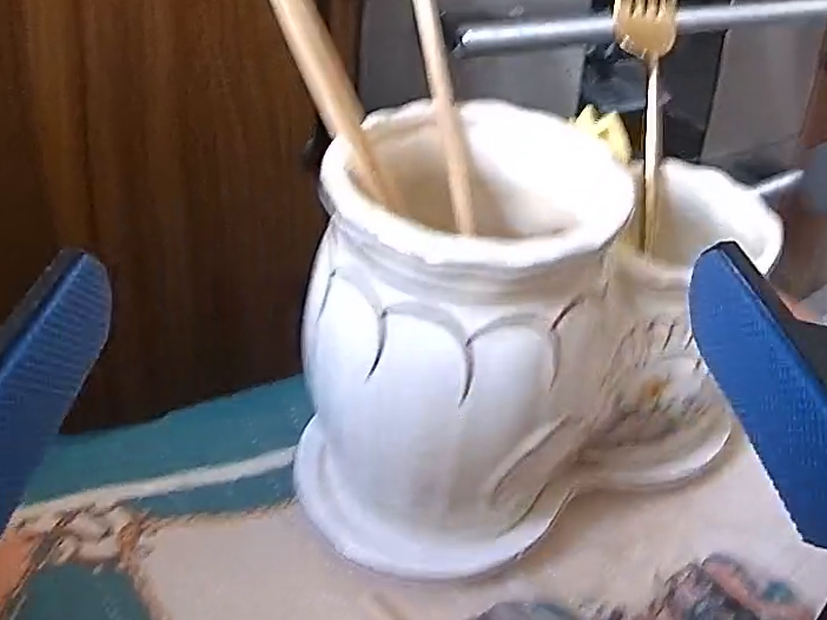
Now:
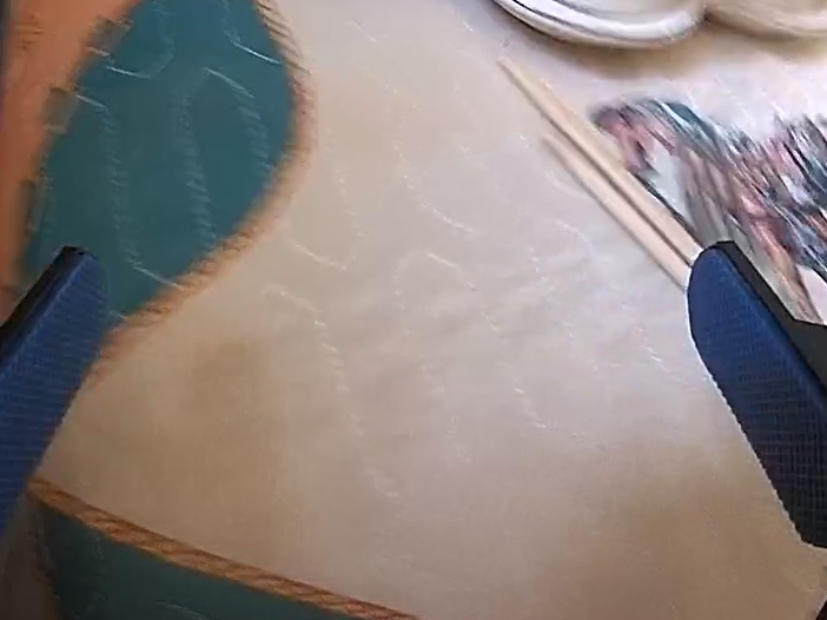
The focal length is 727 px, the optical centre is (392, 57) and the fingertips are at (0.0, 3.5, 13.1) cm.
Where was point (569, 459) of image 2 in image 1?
out of view
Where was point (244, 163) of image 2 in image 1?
out of view
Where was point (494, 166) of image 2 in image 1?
out of view
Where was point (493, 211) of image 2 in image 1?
out of view
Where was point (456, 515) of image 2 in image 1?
out of view
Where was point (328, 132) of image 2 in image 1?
out of view
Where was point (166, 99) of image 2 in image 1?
out of view
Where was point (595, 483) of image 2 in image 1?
out of view
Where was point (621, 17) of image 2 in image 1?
[466, 552]
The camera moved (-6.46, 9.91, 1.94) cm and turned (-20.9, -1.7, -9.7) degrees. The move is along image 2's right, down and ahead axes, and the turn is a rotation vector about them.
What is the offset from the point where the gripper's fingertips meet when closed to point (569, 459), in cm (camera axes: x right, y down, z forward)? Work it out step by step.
In image 1: out of view, so can't triangulate
Depth by eye ≈ 13.8 cm
Right of the camera ≈ 3.9 cm
Down from the camera ≈ 8.8 cm
From the fingertips = (right, down, depth) - fingertips = (3.9, 8.8, 13.8) - (0.0, 3.5, 13.1) = (3.9, 5.3, 0.7) cm
Is that point where the fingertips would close? no
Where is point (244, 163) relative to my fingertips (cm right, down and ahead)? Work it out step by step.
In image 1: out of view, so can't triangulate
Depth by eye ≈ 18.1 cm
Right of the camera = (x - centre x) × depth / focal length = (244 - 392) × 18.1 / 727 = -3.7 cm
Down from the camera = (y - centre y) × depth / focal length = (163 - 57) × 18.1 / 727 = 2.6 cm
From the fingertips = (right, down, depth) - fingertips = (-3.7, 2.6, 18.1) - (0.0, 3.5, 13.1) = (-3.7, -0.9, 5.0) cm
Is that point where the fingertips would close? no
